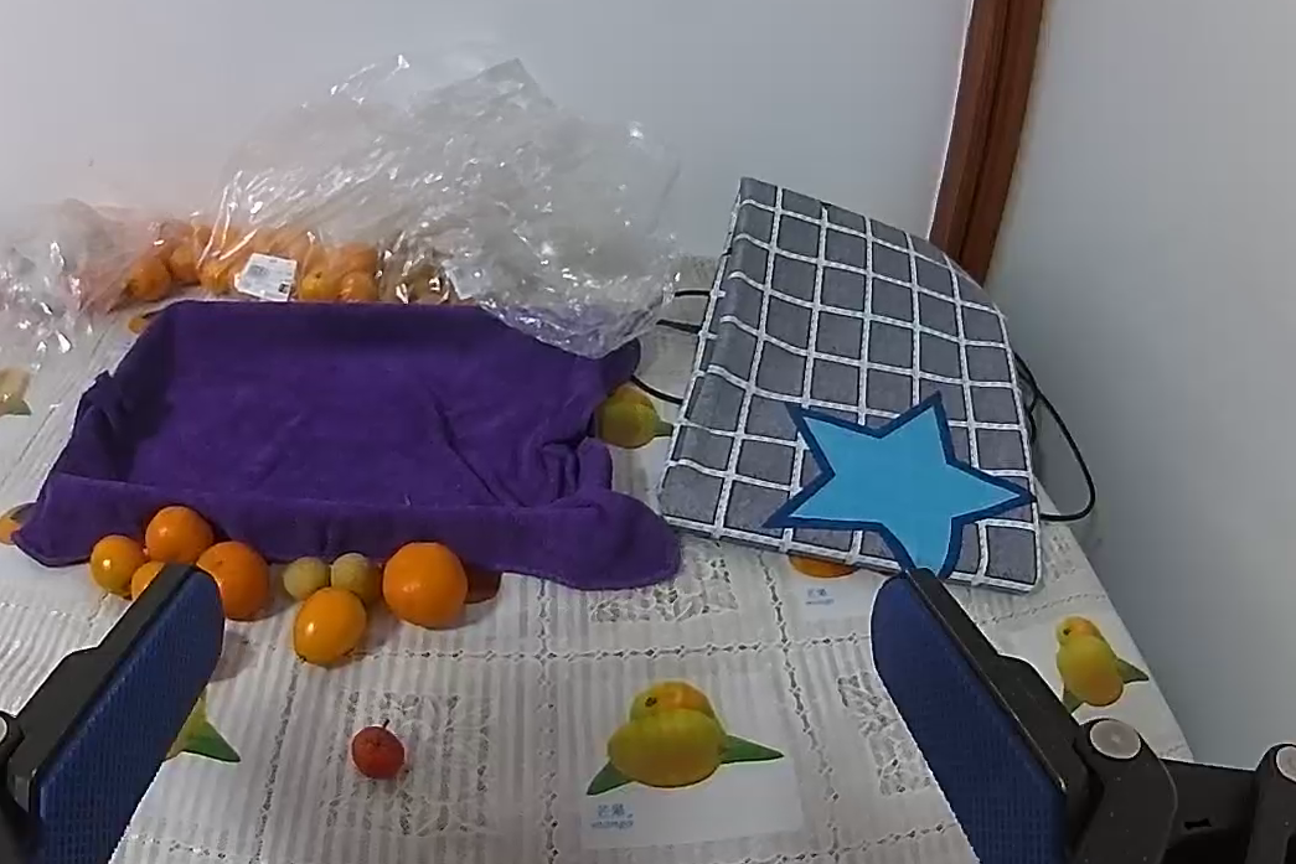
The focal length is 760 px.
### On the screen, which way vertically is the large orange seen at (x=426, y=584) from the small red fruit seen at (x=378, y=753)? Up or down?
Up

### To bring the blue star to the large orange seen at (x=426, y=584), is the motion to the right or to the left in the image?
Left

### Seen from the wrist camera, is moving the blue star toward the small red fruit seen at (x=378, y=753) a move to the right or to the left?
Left

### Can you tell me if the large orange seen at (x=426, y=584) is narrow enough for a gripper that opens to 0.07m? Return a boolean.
True

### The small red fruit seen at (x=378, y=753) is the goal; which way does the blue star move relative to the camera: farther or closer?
Closer

